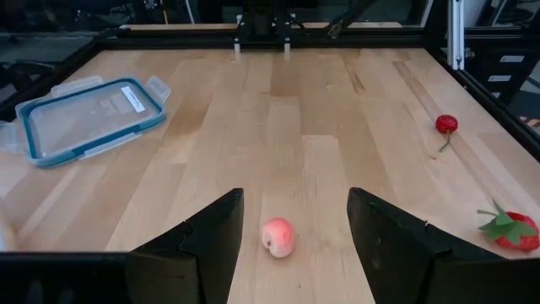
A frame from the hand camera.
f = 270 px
**From the camera's view, to catch the blue-rimmed lid before it topples sideways into the small pink fruit at column 278, row 229, put the support on its right or left side?**
right

**If the camera's far clipping plane were pulled steadily inward, which of the small pink fruit at column 278, row 229 or the blue-rimmed lid would get clipped first?**
the blue-rimmed lid

**Someone behind the camera is looking at the blue-rimmed lid. Which way should they turn their head to see the small pink fruit at column 278, row 229, right or left?**
right

**Scanning the photo bottom row first and moving up, which gets encountered earlier, the blue-rimmed lid or the small pink fruit at column 278, row 229?**
the small pink fruit

**If the robot must leave behind whichever item appears nearer the bottom of the photo, which of the blue-rimmed lid or the small pink fruit at column 278, row 229 does it take?**
the blue-rimmed lid

**If pixel size alone were used to judge real size, would that method overestimate or underestimate the small pink fruit at column 278, row 229 relative to the blue-rimmed lid?**
overestimate

